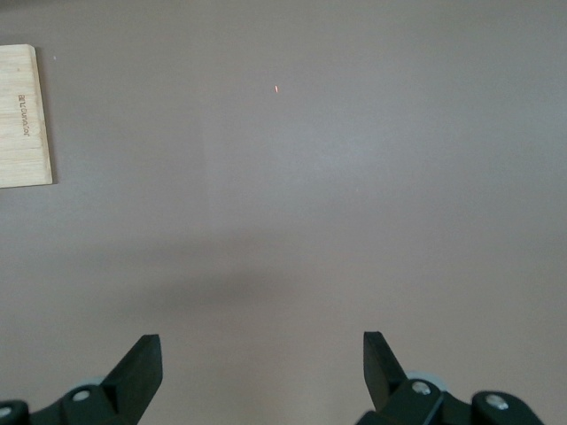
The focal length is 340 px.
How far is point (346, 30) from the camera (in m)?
0.603
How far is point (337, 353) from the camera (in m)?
0.651
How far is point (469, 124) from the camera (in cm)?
61.8
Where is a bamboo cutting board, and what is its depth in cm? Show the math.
Position in the image: (24, 152)
Edges: (26, 45), (26, 185)
Size in pixels = 185 − 45 = 140 px
Physical size ≈ 24.3 cm
Depth = focal length × physical size ÷ size in pixels = 340 × 24.3 ÷ 140 = 59.0 cm
